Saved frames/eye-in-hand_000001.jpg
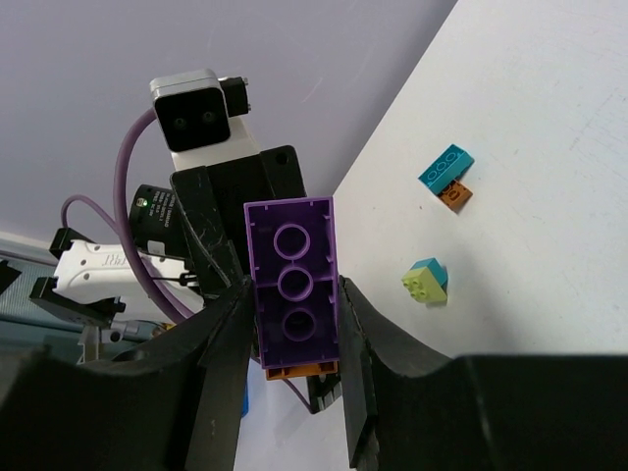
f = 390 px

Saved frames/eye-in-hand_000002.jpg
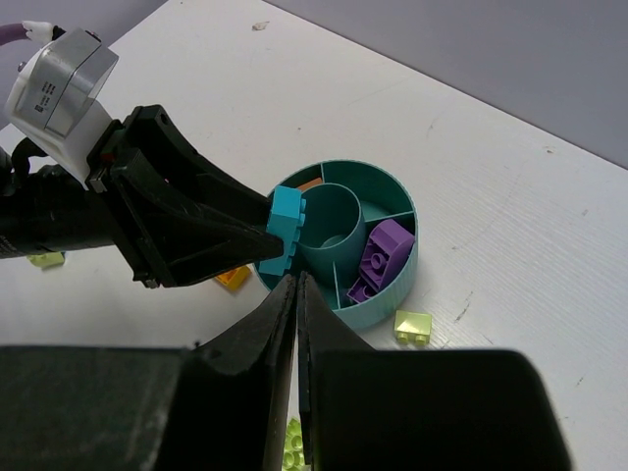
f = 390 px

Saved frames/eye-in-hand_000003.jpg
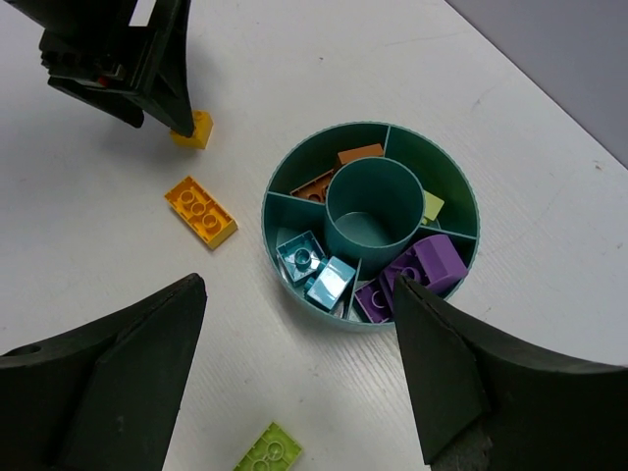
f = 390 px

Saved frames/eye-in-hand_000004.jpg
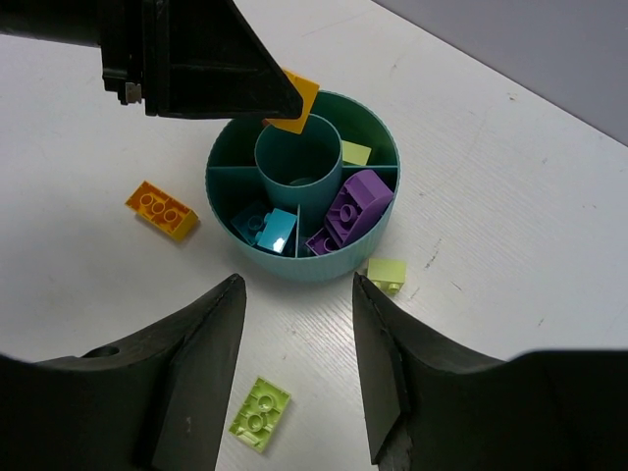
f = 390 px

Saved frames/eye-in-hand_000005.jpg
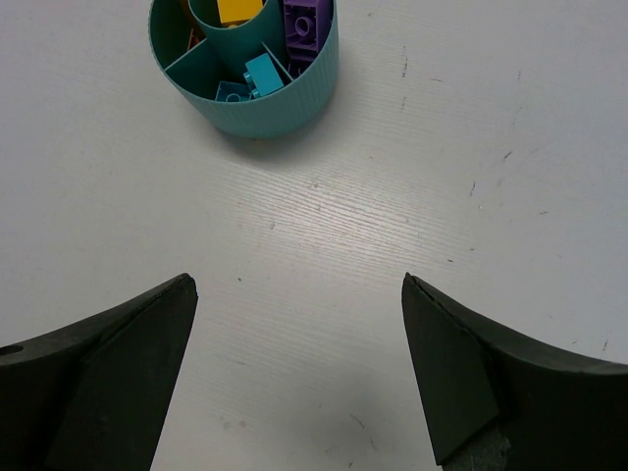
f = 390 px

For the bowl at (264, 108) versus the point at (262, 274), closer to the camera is the bowl at (264, 108).
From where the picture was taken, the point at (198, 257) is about 370 mm away.
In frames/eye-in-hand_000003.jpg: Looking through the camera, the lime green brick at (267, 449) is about 284 mm away.
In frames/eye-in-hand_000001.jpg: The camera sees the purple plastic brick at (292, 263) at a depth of 142 mm.
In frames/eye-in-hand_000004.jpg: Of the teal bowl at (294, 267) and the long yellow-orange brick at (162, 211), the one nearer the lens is the teal bowl.
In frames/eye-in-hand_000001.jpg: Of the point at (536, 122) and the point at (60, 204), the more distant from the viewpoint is the point at (60, 204).
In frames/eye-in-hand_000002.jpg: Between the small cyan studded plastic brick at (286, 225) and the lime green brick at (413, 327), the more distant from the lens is the lime green brick.
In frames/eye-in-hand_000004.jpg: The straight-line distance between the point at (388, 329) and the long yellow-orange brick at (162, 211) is 329 mm.
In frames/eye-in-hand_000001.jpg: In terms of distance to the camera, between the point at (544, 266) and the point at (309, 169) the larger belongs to the point at (309, 169).
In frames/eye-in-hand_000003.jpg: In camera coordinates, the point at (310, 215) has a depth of 286 mm.
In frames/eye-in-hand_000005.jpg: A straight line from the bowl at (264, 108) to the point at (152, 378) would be 228 mm long.
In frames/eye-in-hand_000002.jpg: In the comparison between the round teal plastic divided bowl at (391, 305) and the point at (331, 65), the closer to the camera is the round teal plastic divided bowl at (391, 305).
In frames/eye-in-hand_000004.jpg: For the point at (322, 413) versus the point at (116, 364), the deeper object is the point at (322, 413).
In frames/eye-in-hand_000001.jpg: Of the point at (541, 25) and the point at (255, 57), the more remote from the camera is the point at (255, 57).
